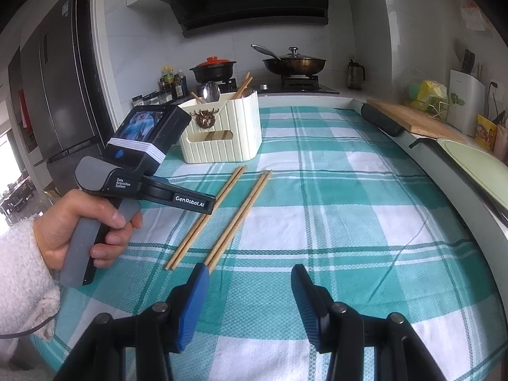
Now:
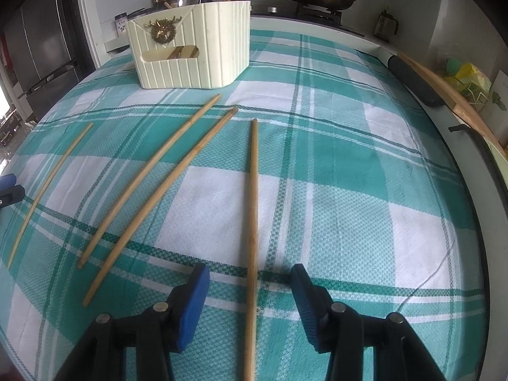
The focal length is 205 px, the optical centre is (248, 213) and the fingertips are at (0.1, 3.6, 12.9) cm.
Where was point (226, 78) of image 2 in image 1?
[252, 153]
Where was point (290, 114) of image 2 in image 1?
[300, 170]
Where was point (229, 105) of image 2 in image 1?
[260, 171]
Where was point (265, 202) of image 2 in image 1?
[299, 218]
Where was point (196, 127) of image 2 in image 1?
[243, 186]
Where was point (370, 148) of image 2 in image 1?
[355, 179]
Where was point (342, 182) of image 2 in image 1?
[340, 201]
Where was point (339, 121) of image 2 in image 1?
[331, 169]
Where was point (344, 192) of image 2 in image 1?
[342, 206]
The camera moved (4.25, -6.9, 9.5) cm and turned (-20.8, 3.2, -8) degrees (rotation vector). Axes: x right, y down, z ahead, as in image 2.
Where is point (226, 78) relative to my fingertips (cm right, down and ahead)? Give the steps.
In image 1: (252, 153)
Lens distortion: too large to triangulate
Estimated depth ≈ 22.9 cm
Right of the camera ≈ -2.9 cm
Down from the camera ≈ -18.1 cm
Offset = (right, down, depth) - fingertips = (-2.9, -18.1, 22.9) - (0.1, 3.6, 12.9) = (-3.0, -21.7, 10.0) cm
Between the fingers? no
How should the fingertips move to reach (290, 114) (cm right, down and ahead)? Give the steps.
In image 1: (300, 170)
Lens distortion: too large to triangulate
Estimated depth ≈ 20.6 cm
Right of the camera ≈ 4.7 cm
Down from the camera ≈ -11.1 cm
Offset = (right, down, depth) - fingertips = (4.7, -11.1, 20.6) - (0.1, 3.6, 12.9) = (4.6, -14.7, 7.7) cm
Between the fingers? no
